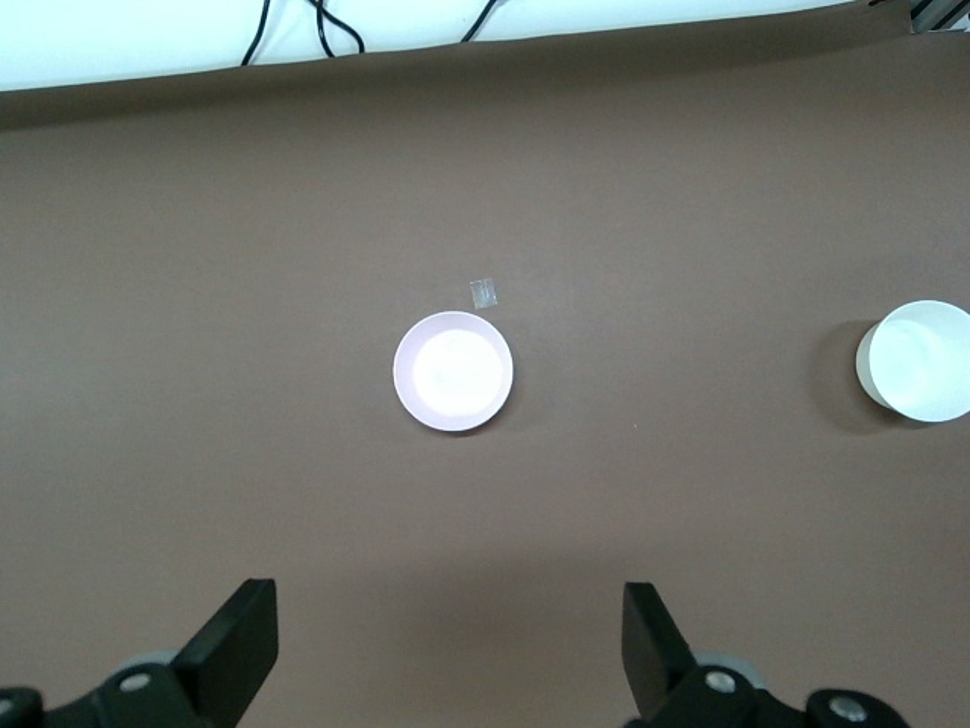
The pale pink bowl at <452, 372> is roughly 12.6 cm across.
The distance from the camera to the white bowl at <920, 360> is 60.2 cm.
